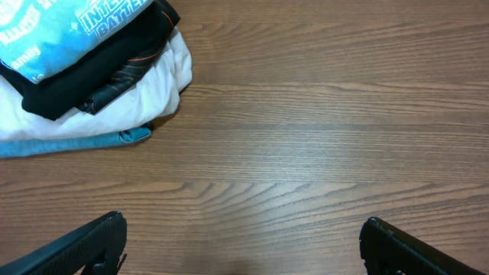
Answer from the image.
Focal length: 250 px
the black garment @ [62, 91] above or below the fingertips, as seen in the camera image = above
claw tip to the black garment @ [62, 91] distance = 29.9 cm
